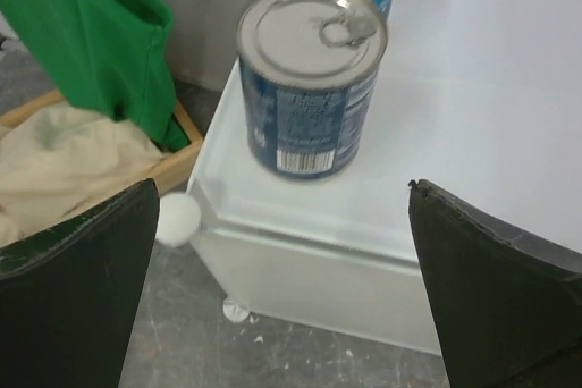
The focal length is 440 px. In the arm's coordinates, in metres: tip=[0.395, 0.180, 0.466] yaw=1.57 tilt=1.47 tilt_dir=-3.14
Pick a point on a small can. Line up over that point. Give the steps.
Small can: at (311, 34)
Going straight down, the gripper lands at: (302, 366)
Offset right in the picture ≈ 0.014 m
Offset up in the picture ≈ 0.117 m
Picture right, in the arm's axes = (cos(yaw), sin(yaw)) = (cos(1.57), sin(1.57)) = (0.001, 1.000)
Picture up, in the arm's axes = (-sin(yaw), cos(yaw)) = (-1.000, 0.001)
Move = offset right × picture right + offset up × picture up = 0.014 × (0.001, 1.000) + 0.117 × (-1.000, 0.001) = (-0.117, 0.014) m
New position = tip + move = (0.395, 0.180) + (-0.117, 0.014) = (0.278, 0.194) m
Distance to move = √((-0.117)² + 0.014²) = 0.118 m
Already lined up (within 0.02 m)? 0.118 ≥ 0.02, so no
